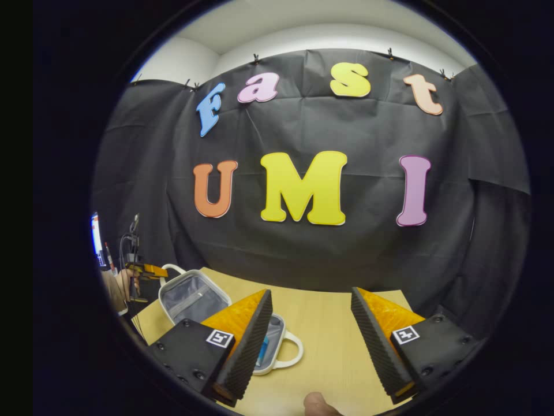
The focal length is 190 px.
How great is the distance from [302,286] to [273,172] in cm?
60.9

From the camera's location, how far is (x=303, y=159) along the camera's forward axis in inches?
29.24

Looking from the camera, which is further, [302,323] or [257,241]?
[257,241]

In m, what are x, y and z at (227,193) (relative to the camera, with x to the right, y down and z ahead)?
(-0.245, -0.082, 0.910)

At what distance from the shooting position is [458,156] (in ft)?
1.694

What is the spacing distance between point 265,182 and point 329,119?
16.11 inches

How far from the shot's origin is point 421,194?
591mm

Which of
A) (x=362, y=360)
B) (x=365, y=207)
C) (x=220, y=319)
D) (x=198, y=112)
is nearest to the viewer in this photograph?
(x=220, y=319)

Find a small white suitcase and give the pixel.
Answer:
(191, 296)

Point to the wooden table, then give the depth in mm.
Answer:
(321, 340), 467 mm

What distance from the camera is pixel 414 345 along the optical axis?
45 mm

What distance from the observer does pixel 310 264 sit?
31.18 inches

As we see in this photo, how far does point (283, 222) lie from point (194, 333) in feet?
2.432

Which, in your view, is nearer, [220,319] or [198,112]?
[220,319]

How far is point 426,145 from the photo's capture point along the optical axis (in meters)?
0.562

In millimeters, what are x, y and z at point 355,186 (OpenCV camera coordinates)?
(299, -101, 682)

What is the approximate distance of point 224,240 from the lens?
95.7 centimetres

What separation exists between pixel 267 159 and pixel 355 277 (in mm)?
703

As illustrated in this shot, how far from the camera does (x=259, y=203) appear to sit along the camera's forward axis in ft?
2.772
